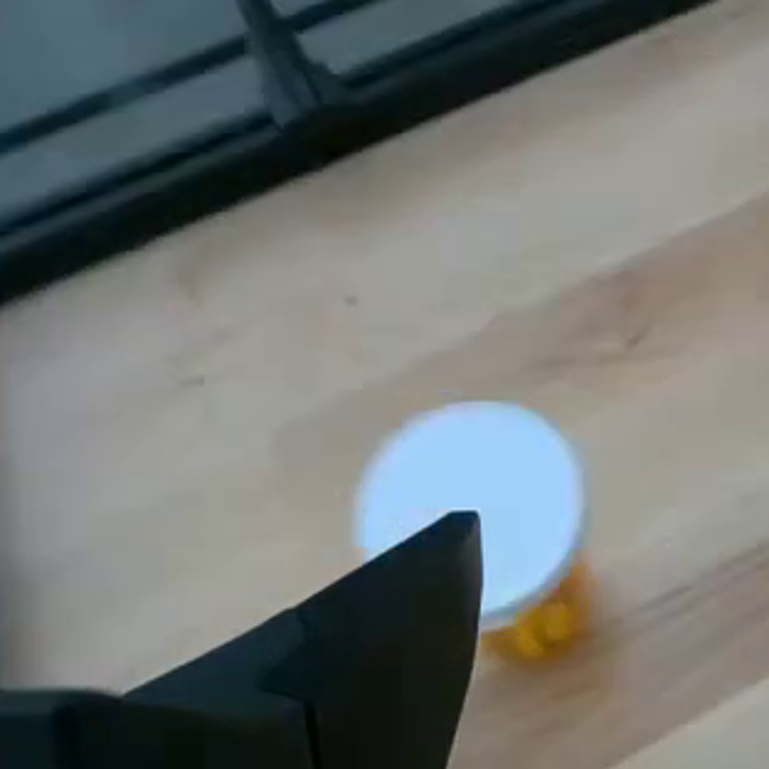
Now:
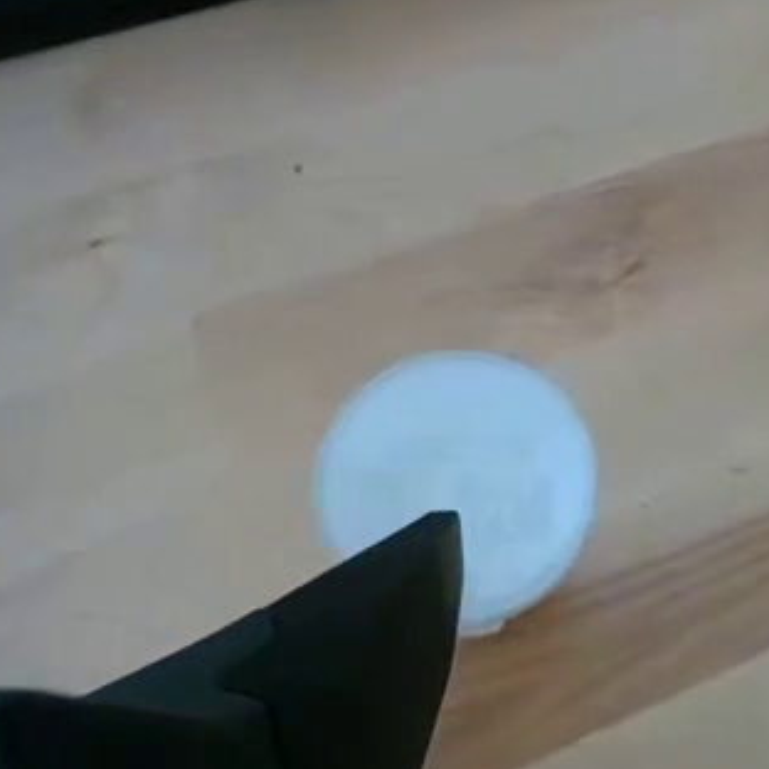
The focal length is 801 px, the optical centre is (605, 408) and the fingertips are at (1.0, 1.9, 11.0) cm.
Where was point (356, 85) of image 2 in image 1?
[394, 227]
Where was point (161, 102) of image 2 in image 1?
[240, 266]
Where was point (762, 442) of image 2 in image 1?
[768, 471]
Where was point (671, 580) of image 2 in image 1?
[696, 604]
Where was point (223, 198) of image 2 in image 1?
[290, 333]
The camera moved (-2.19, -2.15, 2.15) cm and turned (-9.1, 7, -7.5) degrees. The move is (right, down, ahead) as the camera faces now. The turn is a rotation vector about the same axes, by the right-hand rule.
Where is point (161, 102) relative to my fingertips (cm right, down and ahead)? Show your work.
In image 1: (240, 266)
Lens distortion: small
With the camera's turn undone = (240, 266) rotated by (9.1, -7, 7.5) degrees = (126, 55)
Disparity in y = 55 - 102 = -47 px
Pixels from centre = 55 - 408 = -353 px
Depth = (focal length * move down - pixels from centre * move ahead) / disparity = (801 * (-2.15) - (-353) * 2.15) / (-47) = (-1722.15 - (-758.95)) / (-47) = -963.2 / (-47) = 20.5 cm
Right of the camera = (x - centre x) * depth / focal length = (161 - 605) * 20.5 / 801 = -11.4 cm
Down from the camera = (y - centre y) * depth / focal length = (102 - 408) * 20.5 / 801 = -7.8 cm
From the fingertips = (right, down, depth) - fingertips = (-11.4, -7.8, 20.5) - (1.0, 1.9, 11.0) = (-12.4, -9.7, 9.5) cm
Between the fingers? no
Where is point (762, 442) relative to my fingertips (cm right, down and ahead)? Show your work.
In image 1: (768, 471)
Lens distortion: small
With the camera's turn undone = (768, 471) rotated by (9.1, -7, 7.5) degrees = (667, 358)
Disparity in x = 667 - 762 = -95 px
Pixels from centre = 667 - 605 = 62 px
Depth = (focal length * move right - pixels from centre * move ahead) / disparity = (801 * (-2.19) - 62 * 2.15) / (-95) = (-1754.19 - 133.3) / (-95) = -1887.49 / (-95) = 19.9 cm
Right of the camera = (x - centre x) * depth / focal length = (762 - 605) * 19.9 / 801 = 3.9 cm
Down from the camera = (y - centre y) * depth / focal length = (442 - 408) * 19.9 / 801 = 0.8 cm
From the fingertips = (right, down, depth) - fingertips = (3.9, 0.8, 19.9) - (1.0, 1.9, 11.0) = (2.9, -1.1, 8.9) cm
Between the fingers? no
